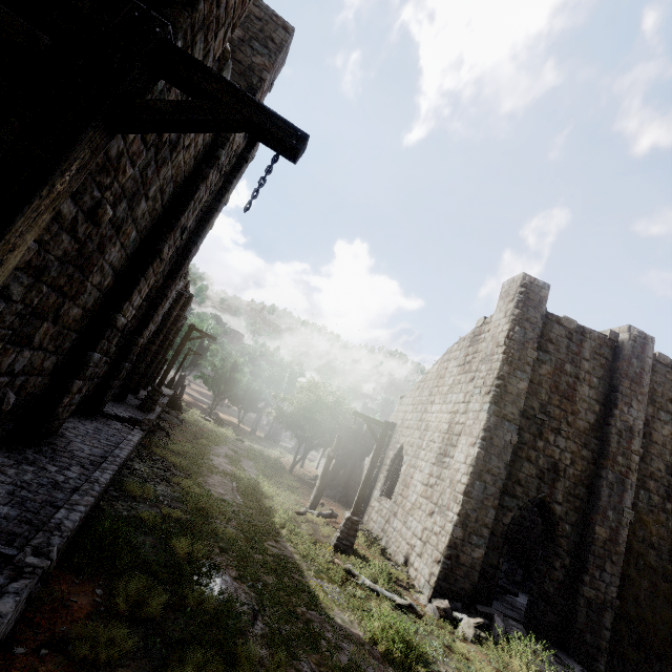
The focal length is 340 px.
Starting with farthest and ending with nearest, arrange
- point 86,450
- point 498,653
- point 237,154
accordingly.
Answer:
point 237,154 → point 498,653 → point 86,450

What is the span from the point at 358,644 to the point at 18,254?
8.01 metres

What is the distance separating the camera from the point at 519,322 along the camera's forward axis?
13.1 metres

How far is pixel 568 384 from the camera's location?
13.3m

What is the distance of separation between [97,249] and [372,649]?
349 inches

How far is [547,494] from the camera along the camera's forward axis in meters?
12.2

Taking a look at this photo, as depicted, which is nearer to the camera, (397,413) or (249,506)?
(249,506)

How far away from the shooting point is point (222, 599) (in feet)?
19.7

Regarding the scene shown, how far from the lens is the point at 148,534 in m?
7.21

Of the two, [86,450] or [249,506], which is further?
[249,506]

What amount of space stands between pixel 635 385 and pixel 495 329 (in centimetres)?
578

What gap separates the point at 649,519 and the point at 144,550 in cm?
1685

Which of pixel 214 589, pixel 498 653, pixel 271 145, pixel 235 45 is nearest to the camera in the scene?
pixel 271 145

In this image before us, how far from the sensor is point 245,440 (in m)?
34.8

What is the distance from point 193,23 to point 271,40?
7.33m

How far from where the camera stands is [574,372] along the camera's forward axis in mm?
13492

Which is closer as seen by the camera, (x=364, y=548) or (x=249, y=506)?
(x=249, y=506)

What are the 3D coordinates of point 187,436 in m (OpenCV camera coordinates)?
(-10.05, 6.78, 22.73)

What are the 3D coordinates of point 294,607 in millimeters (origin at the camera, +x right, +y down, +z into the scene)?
(-835, 5465, 6766)

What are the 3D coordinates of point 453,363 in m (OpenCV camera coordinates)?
(5.97, 1.42, 17.12)

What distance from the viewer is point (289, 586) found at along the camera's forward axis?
7426 millimetres

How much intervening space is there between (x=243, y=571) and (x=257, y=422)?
125ft

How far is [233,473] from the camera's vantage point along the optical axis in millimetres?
17516
